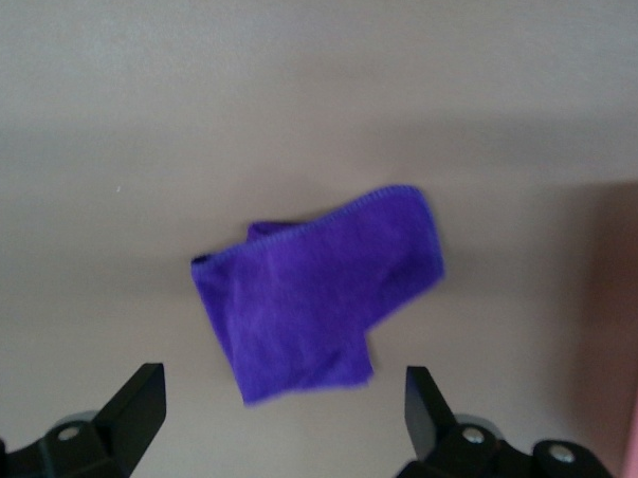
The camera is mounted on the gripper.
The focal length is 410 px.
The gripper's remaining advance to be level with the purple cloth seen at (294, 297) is 4 in.
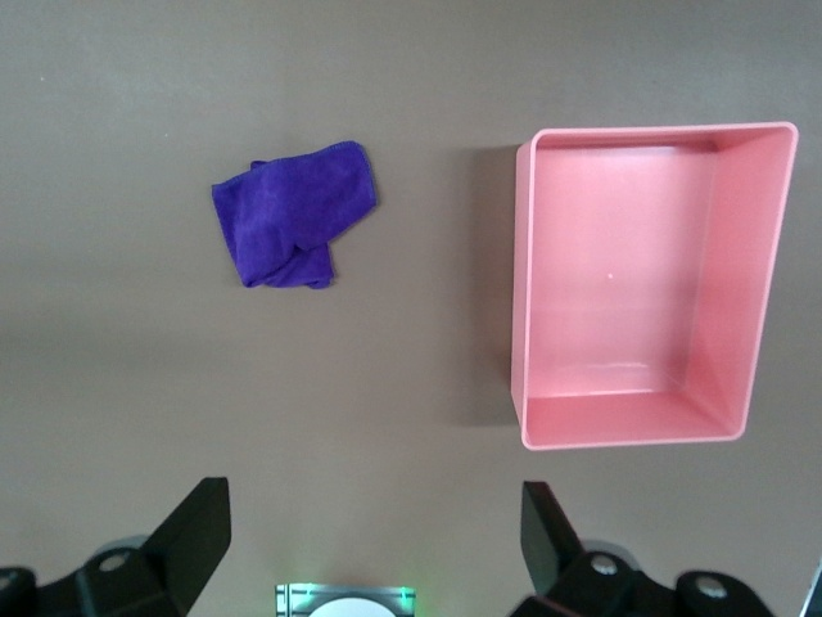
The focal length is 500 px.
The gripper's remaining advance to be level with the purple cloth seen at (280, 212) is 14 in.
